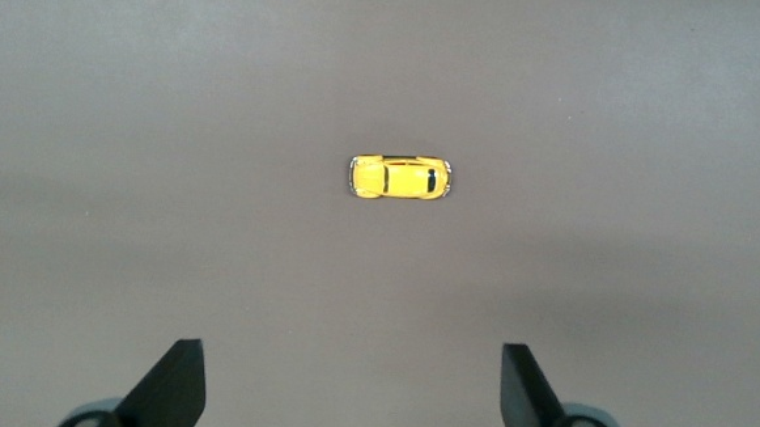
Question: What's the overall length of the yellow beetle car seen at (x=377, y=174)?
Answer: 11.1 cm

